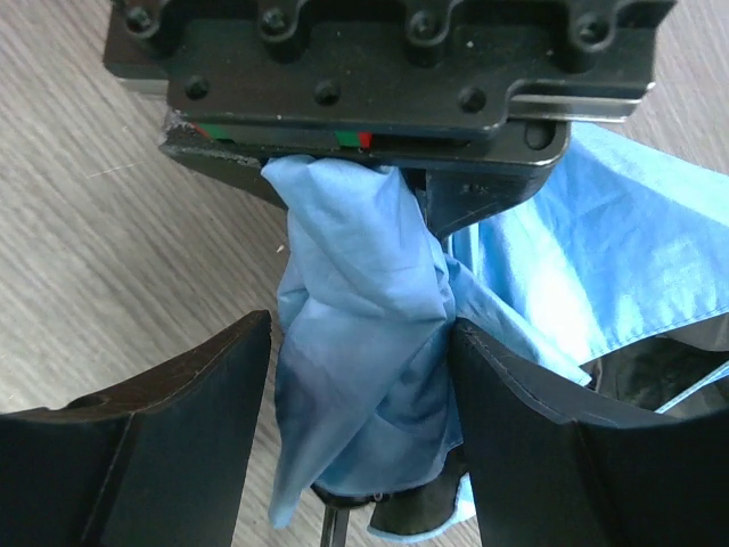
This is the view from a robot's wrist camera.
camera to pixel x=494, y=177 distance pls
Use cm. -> Somewhere near 8.0 cm.
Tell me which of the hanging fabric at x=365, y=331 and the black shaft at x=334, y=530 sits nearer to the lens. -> Closer: the hanging fabric
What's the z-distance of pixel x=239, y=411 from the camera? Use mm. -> Roughly 116 mm.
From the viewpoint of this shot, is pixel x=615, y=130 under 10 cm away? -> No.
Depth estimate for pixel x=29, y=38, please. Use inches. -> Pixel x=29, y=38 sits about 5.3 in away.
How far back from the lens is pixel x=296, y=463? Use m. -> The depth is 0.129 m.
